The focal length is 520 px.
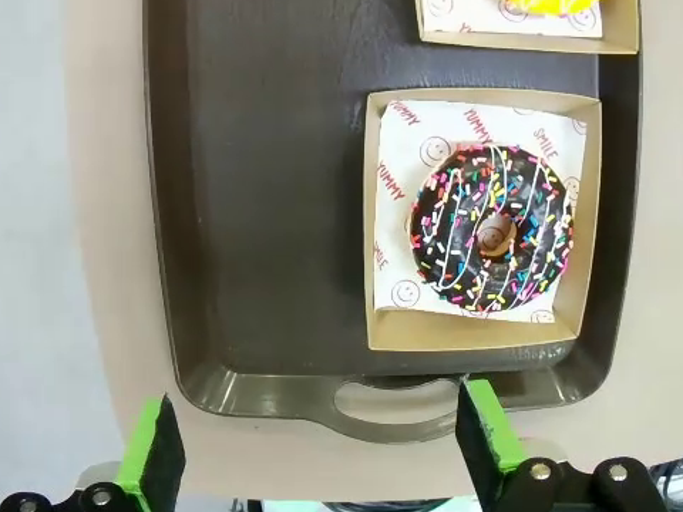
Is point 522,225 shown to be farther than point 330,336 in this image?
No

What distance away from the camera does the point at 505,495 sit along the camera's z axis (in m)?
0.090

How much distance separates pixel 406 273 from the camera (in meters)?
0.295

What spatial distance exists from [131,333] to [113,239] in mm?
69

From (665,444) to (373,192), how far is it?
0.349 metres

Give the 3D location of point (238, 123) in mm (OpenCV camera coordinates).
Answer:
(-61, -78, 294)

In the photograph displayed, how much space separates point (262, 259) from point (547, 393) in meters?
0.213

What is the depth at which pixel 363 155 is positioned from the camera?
300mm

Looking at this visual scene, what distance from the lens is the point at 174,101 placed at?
0.286m

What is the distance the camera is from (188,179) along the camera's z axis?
0.303 metres

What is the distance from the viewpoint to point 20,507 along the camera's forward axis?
0.085 metres

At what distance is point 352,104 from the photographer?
0.291 meters

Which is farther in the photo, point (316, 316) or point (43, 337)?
point (43, 337)

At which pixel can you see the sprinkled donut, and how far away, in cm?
(491,231), 27.1 cm

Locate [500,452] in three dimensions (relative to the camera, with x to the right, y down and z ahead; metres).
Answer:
(0.034, 0.043, 0.102)

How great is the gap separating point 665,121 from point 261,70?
26.8 cm

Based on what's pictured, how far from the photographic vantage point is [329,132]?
296 mm

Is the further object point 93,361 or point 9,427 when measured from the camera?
point 9,427
